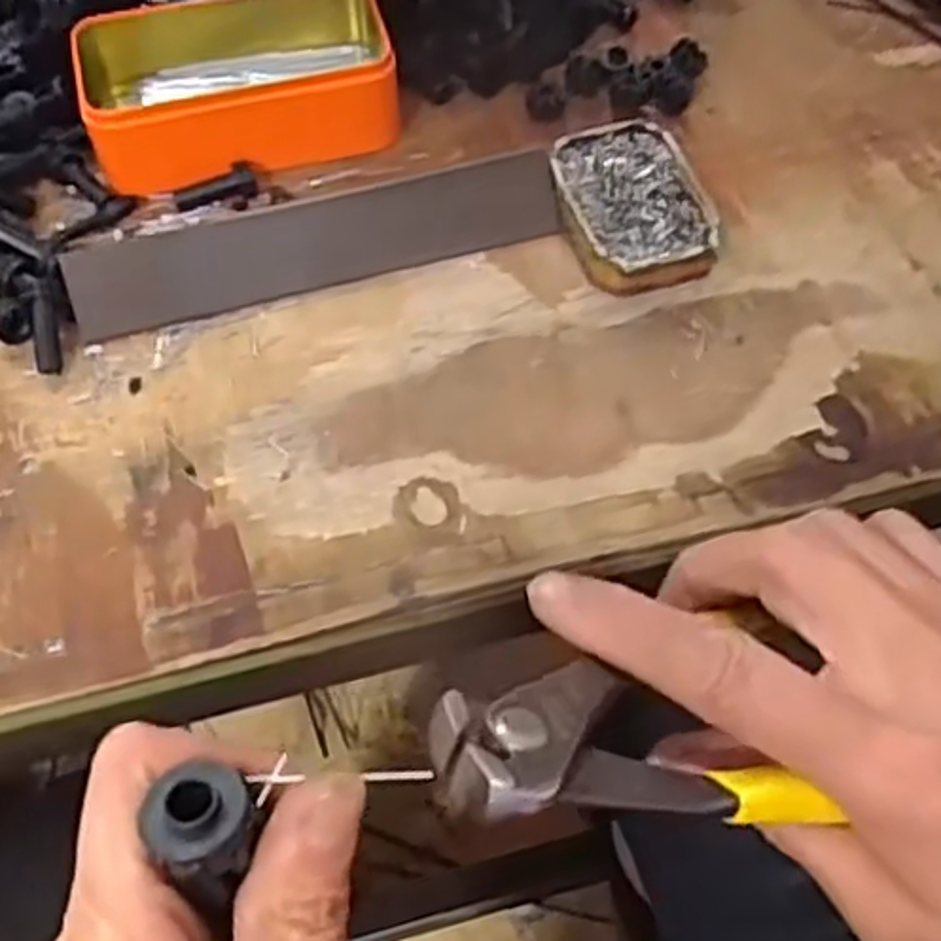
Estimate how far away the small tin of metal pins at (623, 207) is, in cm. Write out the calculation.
Edges: (611, 123), (660, 287)
Actual size ≈ 7.9 cm
Size in pixels = √((660 − 611)² + (287 − 123)²) = 171 px
Focal length ≈ 1120 px
Depth = focal length × actual size ÷ size in pixels = 1120 × 7.9 ÷ 171 = 51.7 cm
